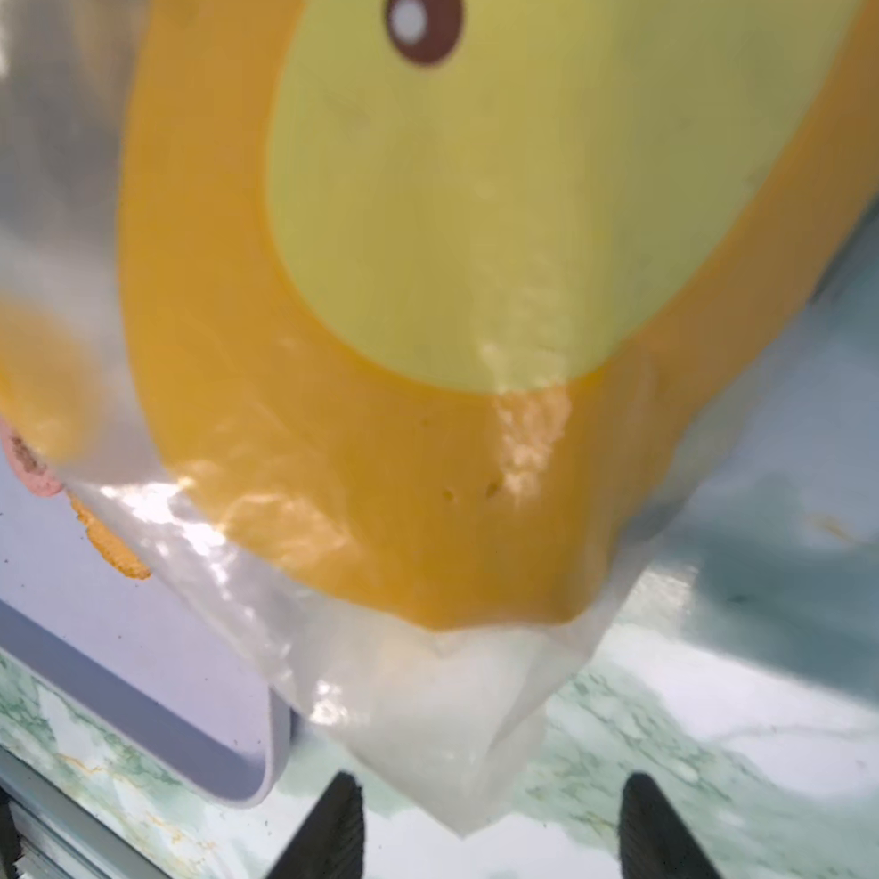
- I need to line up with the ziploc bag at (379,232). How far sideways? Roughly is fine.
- left 0.01 meters
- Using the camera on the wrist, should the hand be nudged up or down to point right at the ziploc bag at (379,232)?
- up
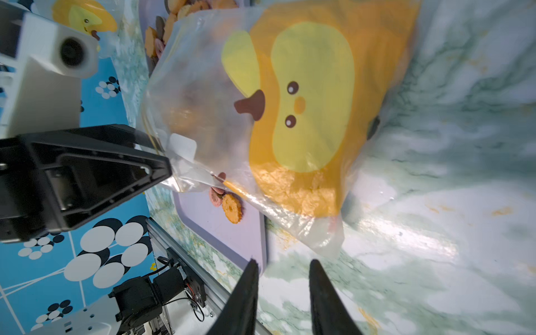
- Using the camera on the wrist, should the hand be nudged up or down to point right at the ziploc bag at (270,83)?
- up
